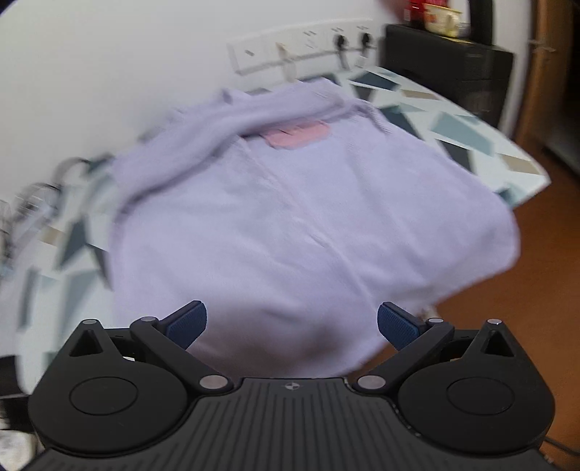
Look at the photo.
I'd like the distance from the camera to point (355, 330).
(A) 0.50 m
(B) 0.24 m
B
I'd like the distance from the camera to point (286, 316).
(A) 0.63 m
(B) 0.24 m
(C) 0.39 m
(D) 1.02 m
B
I'd like the distance from the camera to point (282, 212).
(A) 0.64 m
(B) 0.30 m
B
